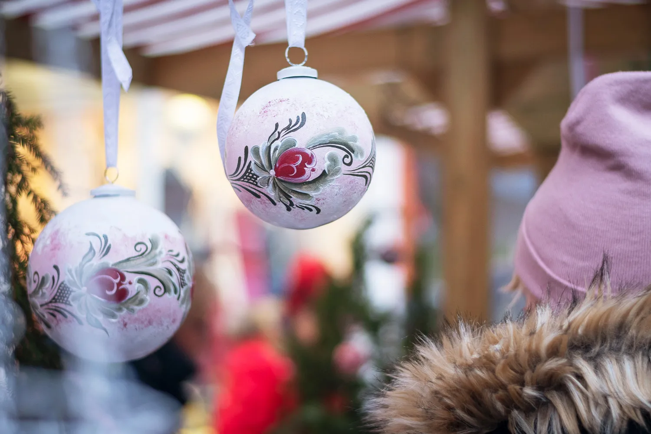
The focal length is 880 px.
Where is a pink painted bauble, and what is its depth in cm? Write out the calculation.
Position in the image: (110, 277)
Edges: (105, 360), (116, 186)
Size in the image = sqrt((116 - 105)^2 + (360 - 186)^2) = 174 px
Actual size ≈ 10.3 cm
Distance from the camera = focal length * actual size / size in the image = 880 * 10.3 / 174 = 52.1 cm
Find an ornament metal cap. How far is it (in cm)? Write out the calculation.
Position in the image: (111, 191)
Edges: (90, 191), (135, 191)
Size in the image = 135 - 90 = 45 px
Actual size ≈ 2.7 cm
Distance from the camera = focal length * actual size / size in the image = 880 * 2.7 / 45 = 52.8 cm
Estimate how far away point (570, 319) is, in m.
0.508
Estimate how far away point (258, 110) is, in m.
0.504
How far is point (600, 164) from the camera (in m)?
0.551
